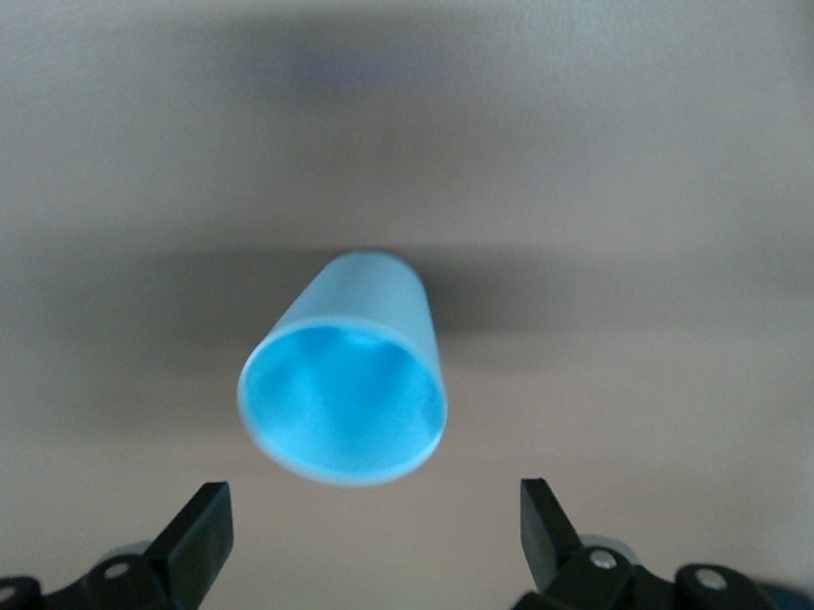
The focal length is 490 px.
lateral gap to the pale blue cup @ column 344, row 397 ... Left: 0.02 meters
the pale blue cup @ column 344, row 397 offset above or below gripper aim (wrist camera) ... Up: 0.01 meters
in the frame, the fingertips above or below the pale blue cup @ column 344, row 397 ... Below
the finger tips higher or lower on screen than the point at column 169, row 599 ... Higher
